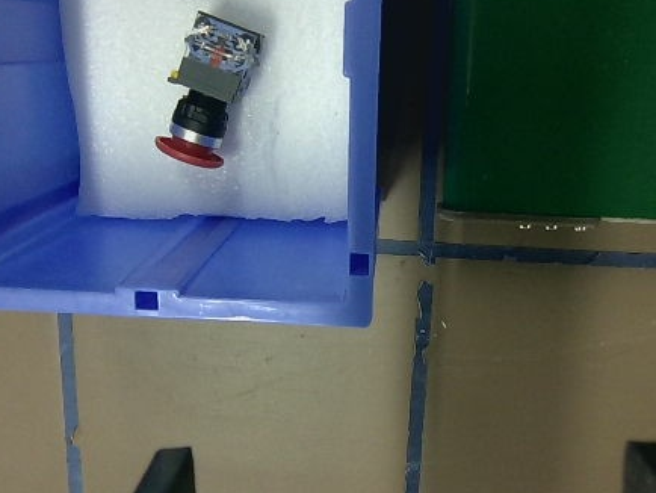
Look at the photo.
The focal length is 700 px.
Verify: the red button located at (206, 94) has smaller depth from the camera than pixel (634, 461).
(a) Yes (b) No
(b) No
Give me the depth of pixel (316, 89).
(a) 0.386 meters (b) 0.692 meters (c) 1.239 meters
(a) 0.386 meters
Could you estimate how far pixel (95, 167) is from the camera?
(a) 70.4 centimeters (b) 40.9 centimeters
(b) 40.9 centimeters
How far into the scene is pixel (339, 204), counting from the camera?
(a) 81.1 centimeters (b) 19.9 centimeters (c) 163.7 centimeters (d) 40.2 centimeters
(d) 40.2 centimeters
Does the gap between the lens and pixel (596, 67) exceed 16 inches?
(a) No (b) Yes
(a) No
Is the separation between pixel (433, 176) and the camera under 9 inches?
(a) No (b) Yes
(a) No
